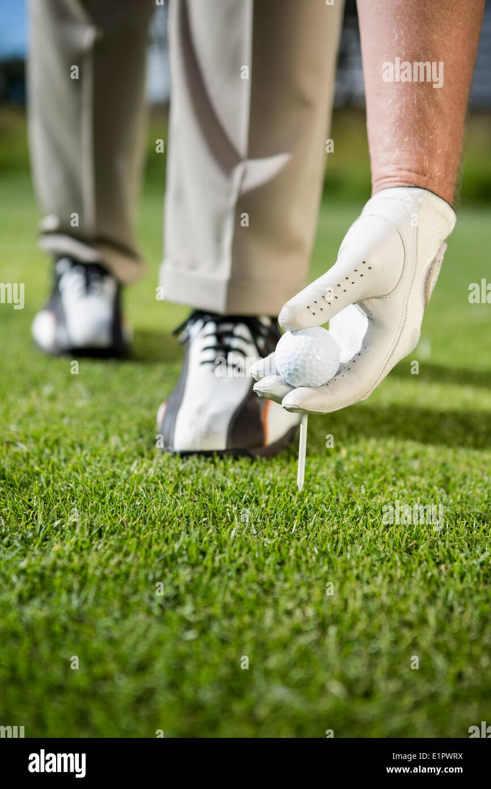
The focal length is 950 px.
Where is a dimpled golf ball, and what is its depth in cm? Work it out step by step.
Location: (307, 356)
Endpoints: (276, 360), (339, 353)
Size in the image = sqrt((339 - 276)^2 + (360 - 353)^2) = 63 px
True size ≈ 4.3 cm
Depth = focal length * true size / size in the image = 950 * 4.3 / 63 = 64.8 cm
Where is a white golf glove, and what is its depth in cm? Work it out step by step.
Location: (367, 297)
Endpoints: (298, 410), (432, 193)
Size in the image = sqrt((432 - 298)^2 + (410 - 193)^2) = 255 px
True size ≈ 17.2 cm
Depth = focal length * true size / size in the image = 950 * 17.2 / 255 = 64.1 cm
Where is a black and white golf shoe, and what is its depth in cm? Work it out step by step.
Location: (223, 390)
Endpoints: (221, 453), (224, 317)
Size in the image = sqrt((224 - 221)^2 + (453 - 317)^2) = 136 px
True size ≈ 11.4 cm
Depth = focal length * true size / size in the image = 950 * 11.4 / 136 = 79.6 cm
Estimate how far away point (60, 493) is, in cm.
67.3
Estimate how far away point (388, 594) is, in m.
0.572
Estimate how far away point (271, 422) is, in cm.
78.3
